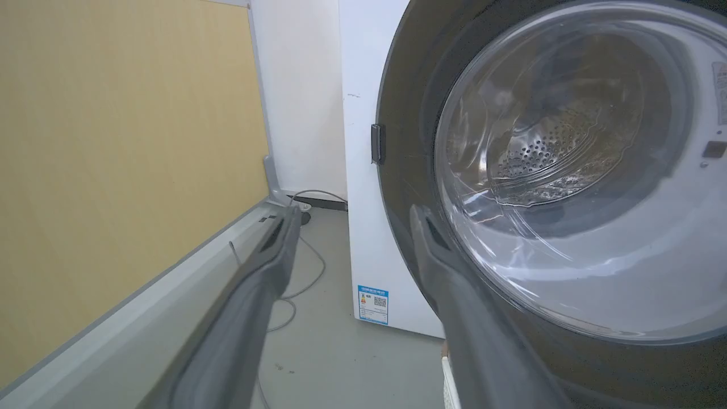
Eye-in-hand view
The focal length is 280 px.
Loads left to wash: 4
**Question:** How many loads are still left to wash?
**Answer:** 4 loads

**Question:** Who's closer to the camera, pixel [164, 283] or the door @ [567, 170]?
**Answer:** The door @ [567, 170], by the look of it.

**Question:** Which has more distance from the camera: pixel [88, 205] or pixel [239, 180]?
**Answer:** Pixel [239, 180] is more distant.

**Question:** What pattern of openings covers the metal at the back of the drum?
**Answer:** Holes

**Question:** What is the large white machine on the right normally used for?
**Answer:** Washing clothes

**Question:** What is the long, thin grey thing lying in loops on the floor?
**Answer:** Cable

